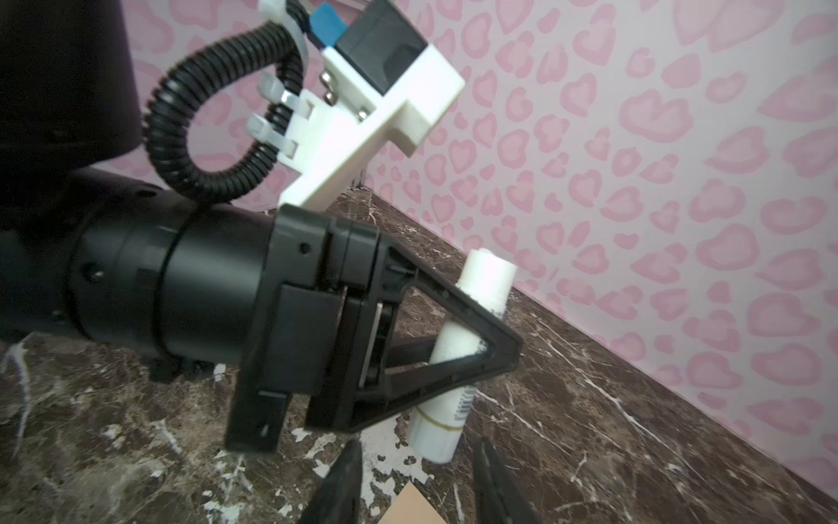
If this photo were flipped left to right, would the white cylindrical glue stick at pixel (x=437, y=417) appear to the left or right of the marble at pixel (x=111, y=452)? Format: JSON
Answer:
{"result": "left"}
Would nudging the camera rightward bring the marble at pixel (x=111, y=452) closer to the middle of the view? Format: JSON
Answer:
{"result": "no"}
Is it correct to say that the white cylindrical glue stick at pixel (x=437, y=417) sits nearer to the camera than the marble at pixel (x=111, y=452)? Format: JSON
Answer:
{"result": "yes"}
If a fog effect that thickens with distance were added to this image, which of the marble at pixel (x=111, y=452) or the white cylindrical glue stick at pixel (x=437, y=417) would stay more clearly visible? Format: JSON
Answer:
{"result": "the white cylindrical glue stick"}
